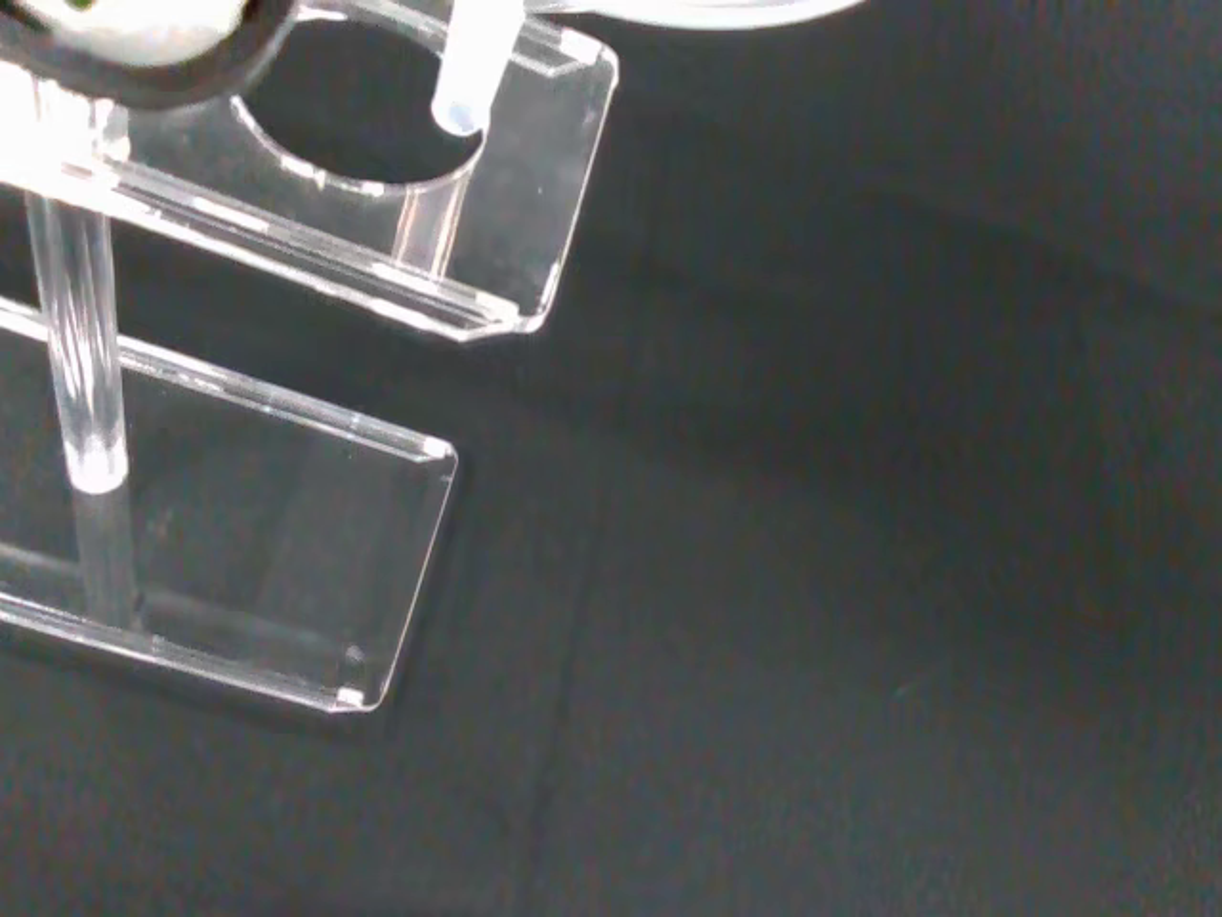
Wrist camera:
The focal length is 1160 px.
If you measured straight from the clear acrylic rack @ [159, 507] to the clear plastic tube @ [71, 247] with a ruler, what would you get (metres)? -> 0.118 m
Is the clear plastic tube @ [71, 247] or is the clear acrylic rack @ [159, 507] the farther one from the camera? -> the clear acrylic rack
